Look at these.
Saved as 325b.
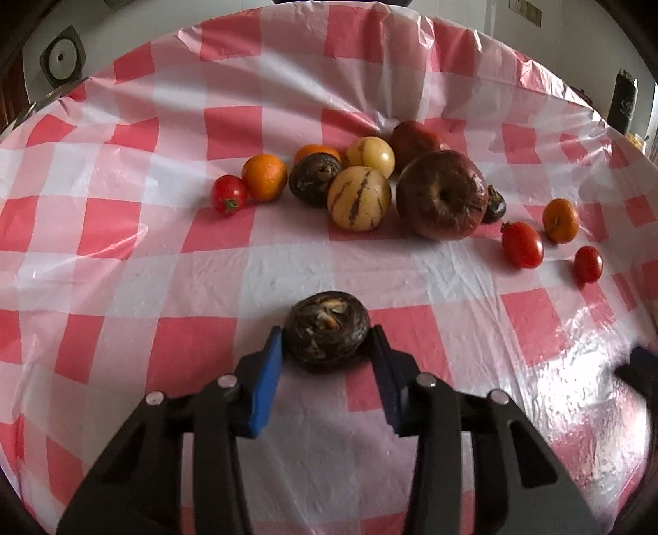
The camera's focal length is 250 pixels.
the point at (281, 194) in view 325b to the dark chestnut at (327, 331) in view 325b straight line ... 5.8 in.
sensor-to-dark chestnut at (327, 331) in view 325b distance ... 4.2 in.
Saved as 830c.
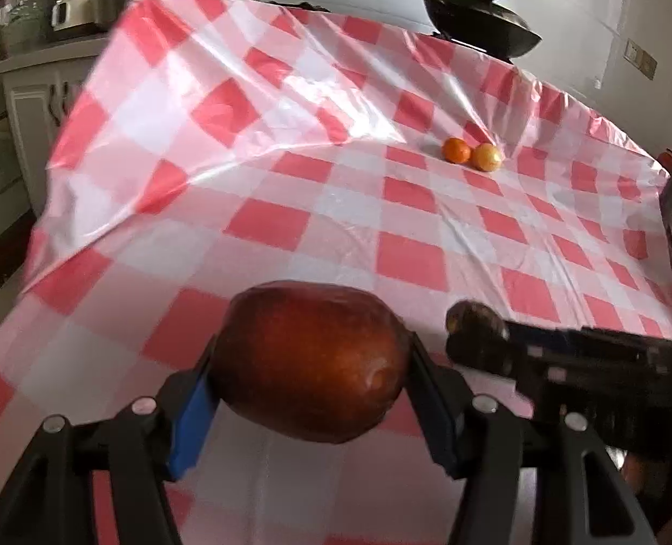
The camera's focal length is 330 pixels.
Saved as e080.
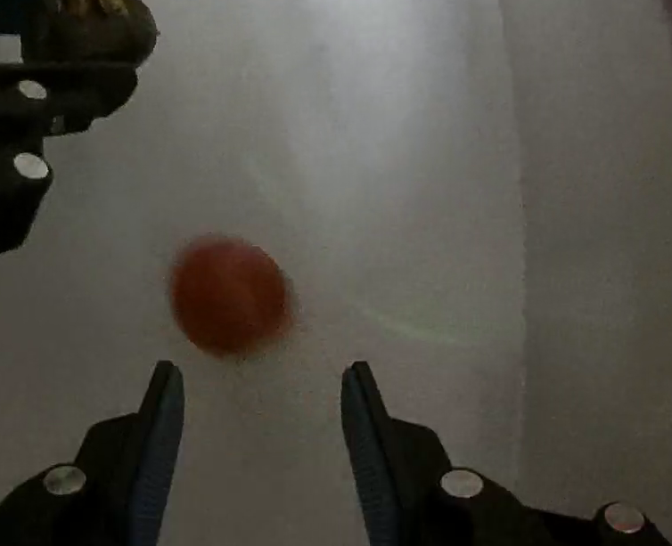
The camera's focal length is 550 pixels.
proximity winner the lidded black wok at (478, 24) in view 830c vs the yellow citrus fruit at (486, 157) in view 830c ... The yellow citrus fruit.
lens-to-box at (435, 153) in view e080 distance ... 8.8 in.
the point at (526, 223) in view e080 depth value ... 8.6 in.
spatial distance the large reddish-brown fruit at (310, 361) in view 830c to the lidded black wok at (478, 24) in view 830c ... 29.9 in.
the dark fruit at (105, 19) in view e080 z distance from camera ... 5.1 in.
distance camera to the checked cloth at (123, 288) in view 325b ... 5.8 in.
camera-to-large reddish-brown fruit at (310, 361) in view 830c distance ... 3.3 in.
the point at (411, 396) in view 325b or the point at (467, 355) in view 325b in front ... The point at (411, 396) in view 325b.
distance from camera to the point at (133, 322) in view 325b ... 5.1 in.
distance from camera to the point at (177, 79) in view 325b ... 6.1 in.
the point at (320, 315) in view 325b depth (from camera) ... 4.3 in.
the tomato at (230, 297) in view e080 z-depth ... 8.4 in.
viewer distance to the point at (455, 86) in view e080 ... 8.9 in.
